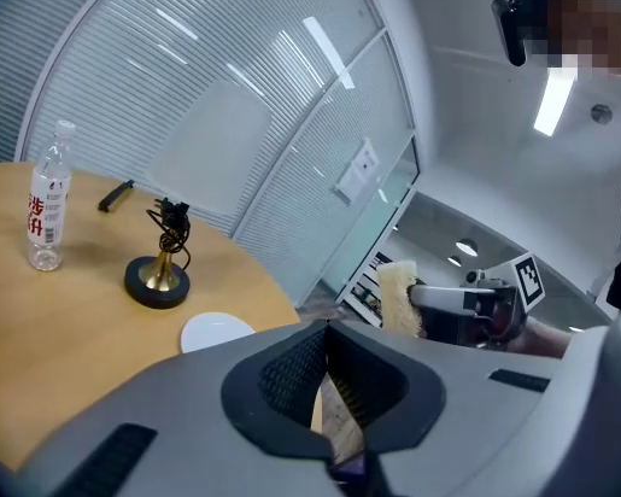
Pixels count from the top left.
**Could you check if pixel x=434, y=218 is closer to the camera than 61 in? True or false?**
False

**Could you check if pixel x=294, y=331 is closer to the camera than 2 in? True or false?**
False

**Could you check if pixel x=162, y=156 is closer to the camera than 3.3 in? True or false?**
False

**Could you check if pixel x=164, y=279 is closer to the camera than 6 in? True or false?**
False

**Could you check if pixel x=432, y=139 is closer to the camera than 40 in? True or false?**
False

